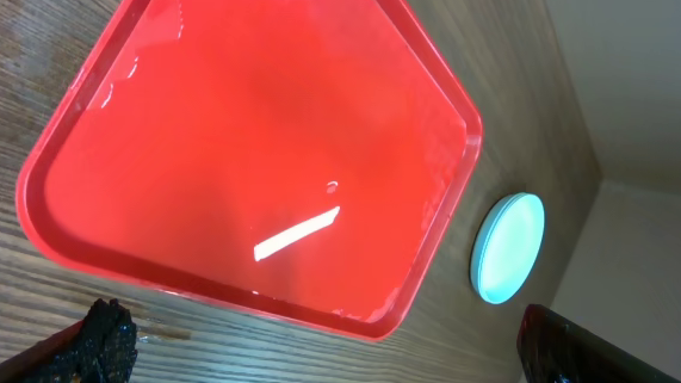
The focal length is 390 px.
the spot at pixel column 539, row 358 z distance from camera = 9 cm.
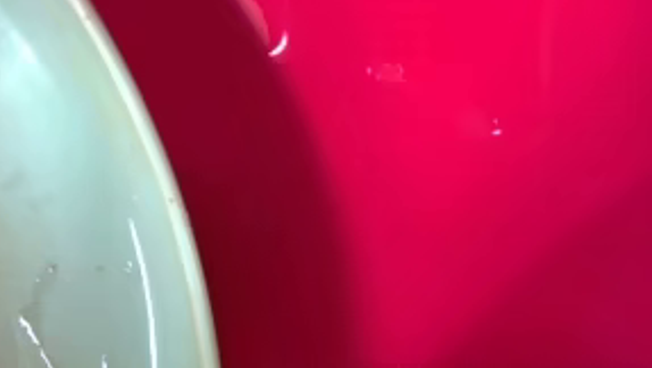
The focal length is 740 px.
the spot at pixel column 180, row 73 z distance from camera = 9 cm.
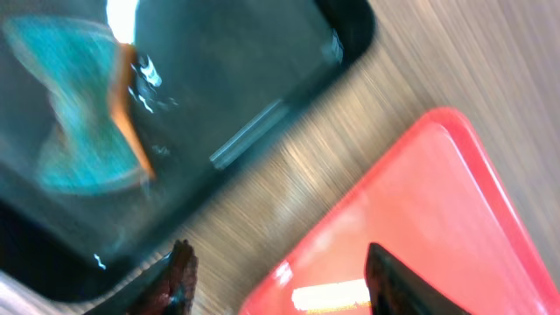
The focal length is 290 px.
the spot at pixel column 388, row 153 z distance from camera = 27 cm.
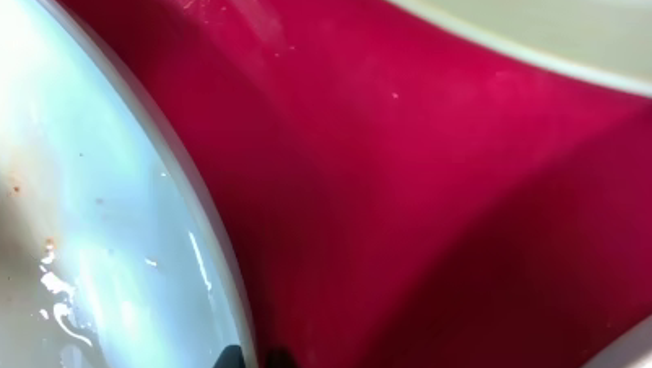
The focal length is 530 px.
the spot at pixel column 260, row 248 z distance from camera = 9 cm.
